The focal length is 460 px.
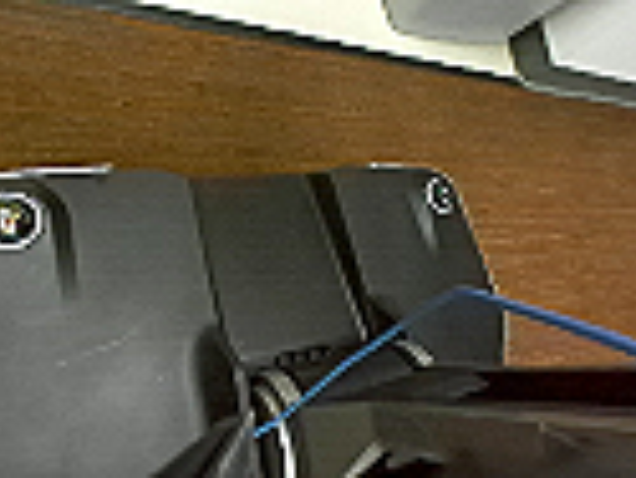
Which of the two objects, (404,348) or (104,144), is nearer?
(404,348)

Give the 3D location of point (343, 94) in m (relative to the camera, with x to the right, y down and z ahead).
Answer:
(0.053, -0.300, 0.952)

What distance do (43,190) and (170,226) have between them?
0.122 m

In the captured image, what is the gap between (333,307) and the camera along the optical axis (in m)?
0.578

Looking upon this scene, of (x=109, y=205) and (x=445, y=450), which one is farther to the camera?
(x=109, y=205)

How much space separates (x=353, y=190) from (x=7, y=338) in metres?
0.418

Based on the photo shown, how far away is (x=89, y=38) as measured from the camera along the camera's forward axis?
30.39 inches

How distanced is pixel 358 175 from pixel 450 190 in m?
0.158

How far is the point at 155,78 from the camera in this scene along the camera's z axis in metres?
0.808

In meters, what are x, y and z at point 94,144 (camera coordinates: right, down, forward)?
(-0.366, -0.154, 0.756)

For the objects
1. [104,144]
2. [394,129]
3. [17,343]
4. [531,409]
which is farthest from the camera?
[394,129]

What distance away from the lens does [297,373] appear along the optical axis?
0.420 m

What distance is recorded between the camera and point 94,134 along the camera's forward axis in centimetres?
75.8

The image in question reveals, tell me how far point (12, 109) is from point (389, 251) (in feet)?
2.003

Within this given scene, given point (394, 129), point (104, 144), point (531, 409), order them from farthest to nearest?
point (394, 129)
point (104, 144)
point (531, 409)

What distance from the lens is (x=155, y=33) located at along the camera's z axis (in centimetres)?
84.2

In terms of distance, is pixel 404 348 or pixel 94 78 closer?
pixel 404 348

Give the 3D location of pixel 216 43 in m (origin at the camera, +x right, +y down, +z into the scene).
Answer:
(-0.197, -0.380, 0.895)

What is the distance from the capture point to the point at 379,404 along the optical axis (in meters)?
0.318

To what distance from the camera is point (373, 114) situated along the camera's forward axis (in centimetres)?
97.6

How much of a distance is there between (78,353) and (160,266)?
10.8cm

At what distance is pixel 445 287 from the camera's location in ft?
2.092

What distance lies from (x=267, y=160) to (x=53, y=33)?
15.90 inches
